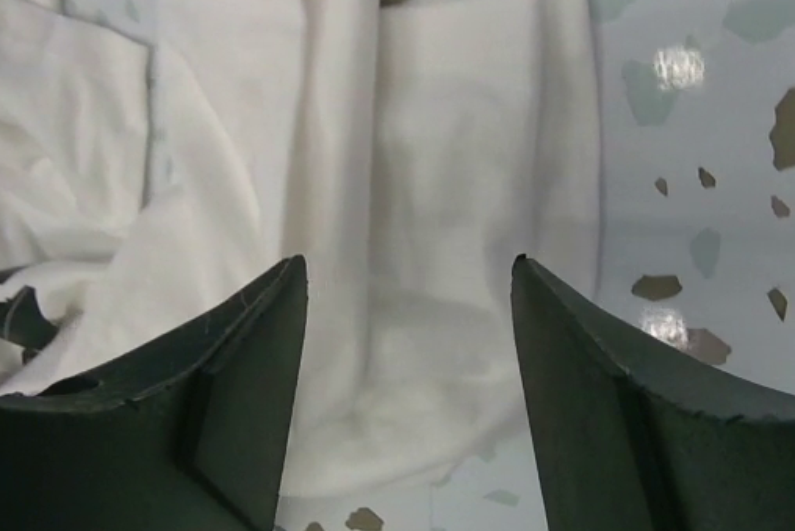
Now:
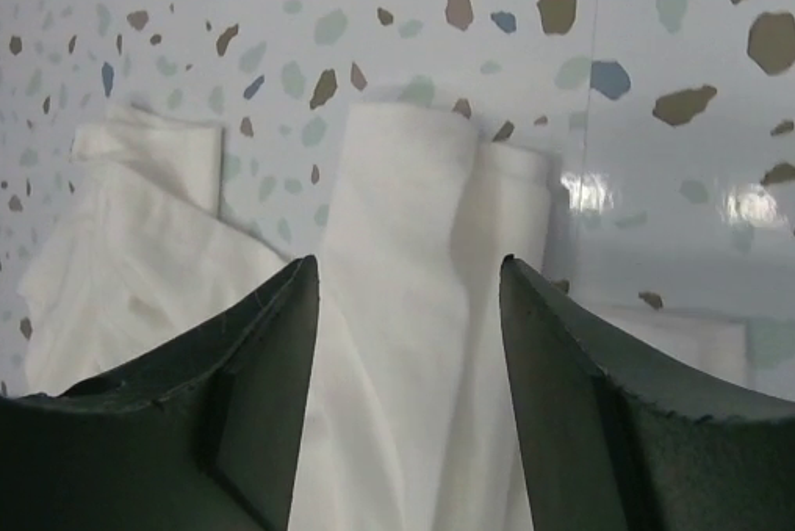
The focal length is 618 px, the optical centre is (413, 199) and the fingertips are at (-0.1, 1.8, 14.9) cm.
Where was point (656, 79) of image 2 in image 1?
out of view
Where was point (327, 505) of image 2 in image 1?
[194, 260]
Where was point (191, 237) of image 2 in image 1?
[30, 33]
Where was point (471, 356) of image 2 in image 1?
[311, 63]
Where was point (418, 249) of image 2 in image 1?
out of view
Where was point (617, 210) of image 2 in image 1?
out of view
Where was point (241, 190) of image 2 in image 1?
out of view
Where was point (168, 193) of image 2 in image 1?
out of view
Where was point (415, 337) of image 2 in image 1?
[256, 62]
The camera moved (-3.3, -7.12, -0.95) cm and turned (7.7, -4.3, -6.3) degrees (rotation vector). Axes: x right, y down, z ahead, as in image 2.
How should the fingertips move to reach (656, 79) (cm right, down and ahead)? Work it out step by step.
Match in image 1: out of view, so can't triangulate
Estimated depth ~ 20.1 cm
Right of the camera = (x - centre x) * depth / focal length = (656 - 413) * 20.1 / 618 = 7.9 cm
Down from the camera = (y - centre y) * depth / focal length = (79 - 199) * 20.1 / 618 = -3.9 cm
Offset = (right, down, depth) - fingertips = (7.9, -3.9, 20.1) - (-0.1, 1.8, 14.9) = (8.0, -5.7, 5.2) cm
Between the fingers? no
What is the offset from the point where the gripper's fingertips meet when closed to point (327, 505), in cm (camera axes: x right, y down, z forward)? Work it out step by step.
Match in image 1: (194, 260)
Lens distortion: small
Without the rotation = (194, 260) rotated by (-7.7, 4.3, 6.3) degrees = (231, 321)
Parallax in y = 321 - 505 = -184 px
Pixels from centre = 321 - 199 = 122 px
Depth = (focal length * move down - pixels from centre * move ahead) / parallax = (618 * (-7.12) - 122 * (-0.95)) / (-184) = (-4400.16 - (-115.9)) / (-184) = -4284.26 / (-184) = 23.3 cm
Right of the camera = (x - centre x) * depth / focal length = (327 - 413) * 23.3 / 618 = -3.2 cm
Down from the camera = (y - centre y) * depth / focal length = (505 - 199) * 23.3 / 618 = 11.5 cm
Offset = (right, down, depth) - fingertips = (-3.2, 11.5, 23.3) - (-0.1, 1.8, 14.9) = (-3.1, 9.7, 8.4) cm
Between the fingers? no
